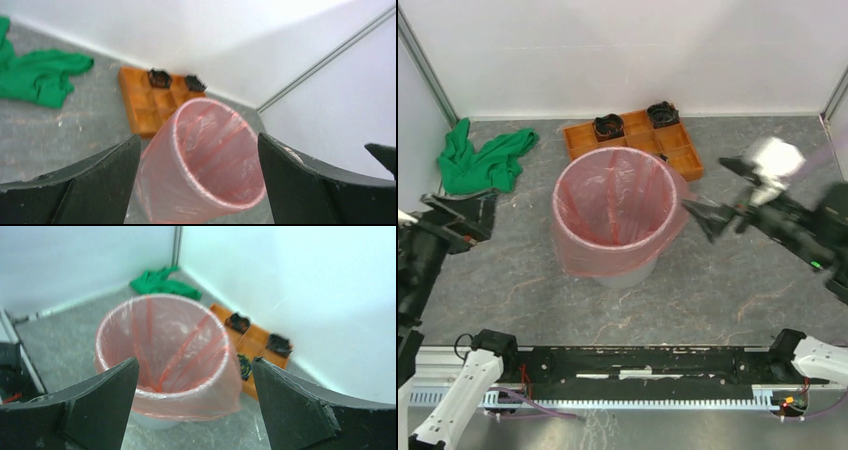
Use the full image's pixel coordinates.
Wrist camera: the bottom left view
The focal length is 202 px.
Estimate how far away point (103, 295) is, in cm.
80.4
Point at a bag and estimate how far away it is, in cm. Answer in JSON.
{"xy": [163, 342], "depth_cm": 51.4}
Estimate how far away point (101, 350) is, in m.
0.342
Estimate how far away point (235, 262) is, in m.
0.795
